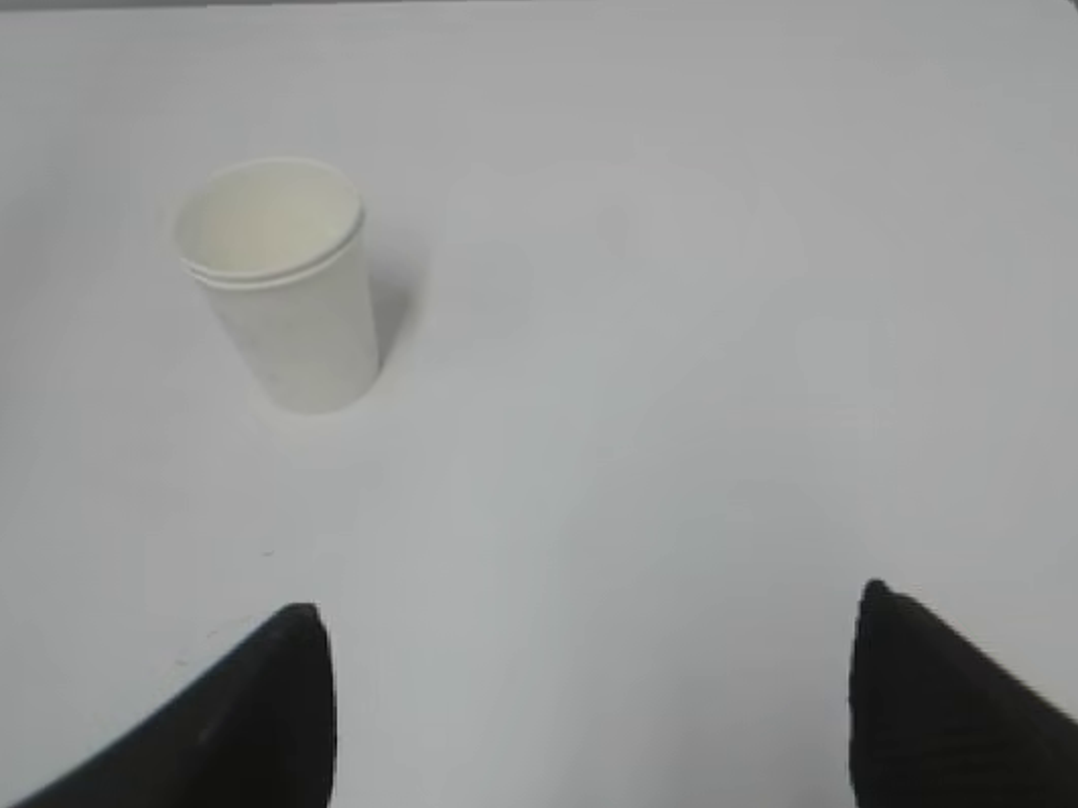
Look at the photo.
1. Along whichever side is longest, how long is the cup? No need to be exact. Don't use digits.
ten centimetres
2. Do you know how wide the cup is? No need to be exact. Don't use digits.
six centimetres
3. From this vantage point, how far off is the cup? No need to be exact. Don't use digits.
forty-two centimetres
